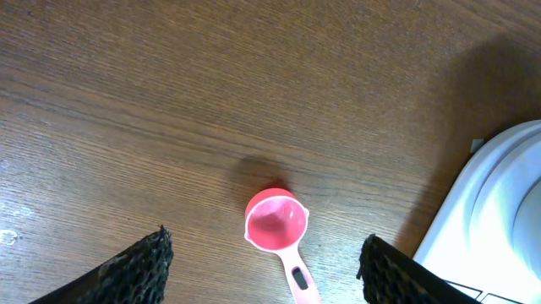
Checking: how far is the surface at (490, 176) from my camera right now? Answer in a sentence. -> Relative to the camera, the surface at (490, 176) sits at a depth of 208 millimeters.
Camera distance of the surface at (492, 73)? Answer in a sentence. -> From the lens, the surface at (492, 73) is about 224 millimeters away.
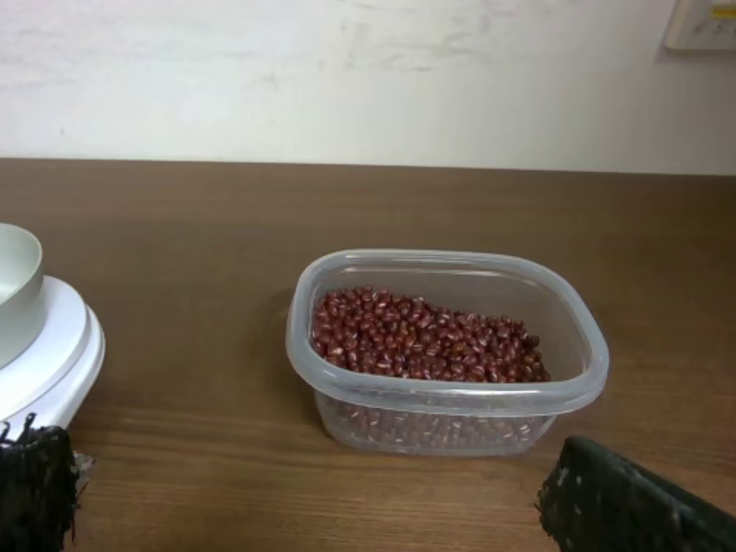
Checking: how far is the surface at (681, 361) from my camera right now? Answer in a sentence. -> Relative to the camera, the surface at (681, 361) sits at a depth of 367 millimeters.
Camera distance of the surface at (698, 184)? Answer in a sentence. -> From the lens, the surface at (698, 184) is about 622 millimeters away.
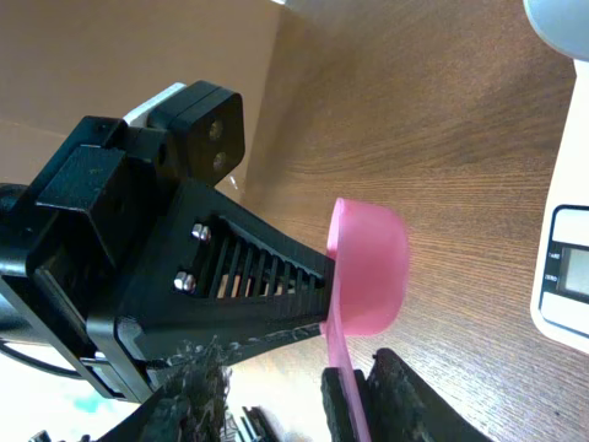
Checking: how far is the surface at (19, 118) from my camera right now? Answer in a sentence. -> Relative to the camera, the surface at (19, 118) sits at a depth of 753 millimeters.
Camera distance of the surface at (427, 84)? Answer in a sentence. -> From the lens, the surface at (427, 84) is about 335 millimeters away.
